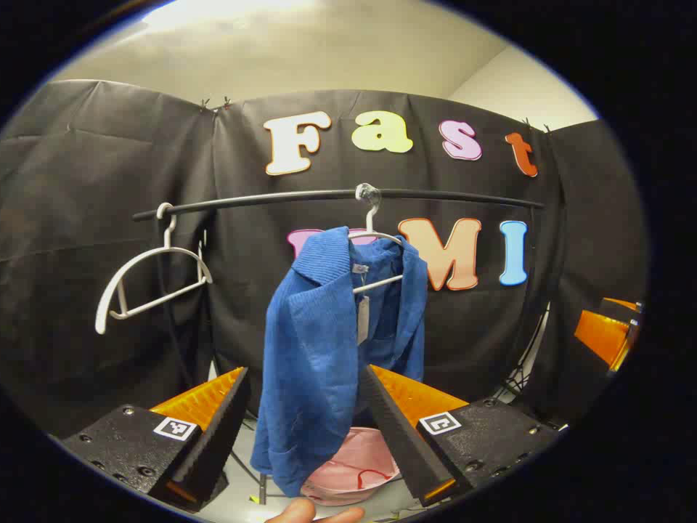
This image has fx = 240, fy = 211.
whats closer to the camera the black rail at [274, 198] or the blue jacket at [332, 342]
=> The blue jacket is in front.
whats closer to the camera pixel [246, 149] or pixel [188, 220]
=> Pixel [188, 220] is in front.
whats closer to the camera pixel [431, 343] or pixel [143, 246]
=> Pixel [143, 246] is in front.
